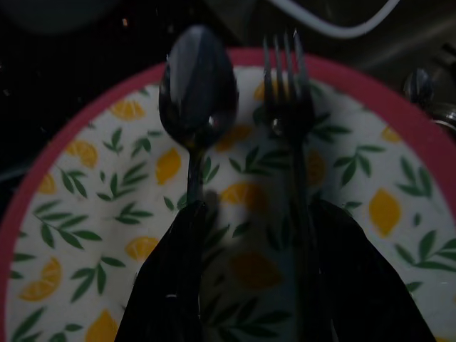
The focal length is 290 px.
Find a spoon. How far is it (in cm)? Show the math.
Pixel: (198, 88)
Edges: (159, 115), (235, 115)
Size in pixels = 235 - 159 = 76 px
Physical size ≈ 4.2 cm
Distance from the camera = focal length × physical size / size in pixels = 290 × 4.2 / 76 = 16.0 cm
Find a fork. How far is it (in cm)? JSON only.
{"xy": [290, 114], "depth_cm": 15.5}
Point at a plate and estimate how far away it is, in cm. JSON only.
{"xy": [97, 201], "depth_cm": 14.8}
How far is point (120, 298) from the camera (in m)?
0.13
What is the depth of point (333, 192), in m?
0.14
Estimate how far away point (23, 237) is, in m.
0.14
